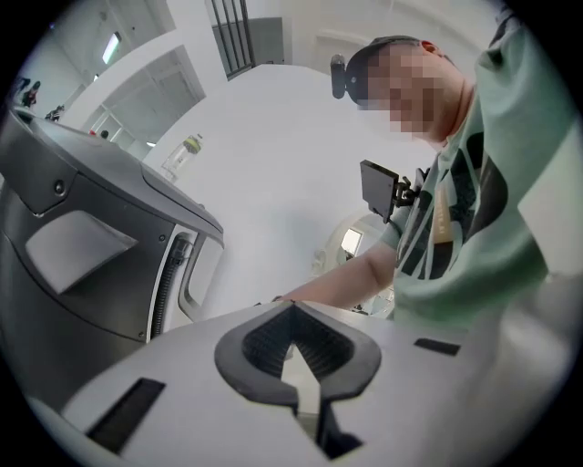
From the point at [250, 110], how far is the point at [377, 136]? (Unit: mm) 1139
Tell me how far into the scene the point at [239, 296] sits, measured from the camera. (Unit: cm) 64.0
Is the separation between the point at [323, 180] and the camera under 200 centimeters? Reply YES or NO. YES.
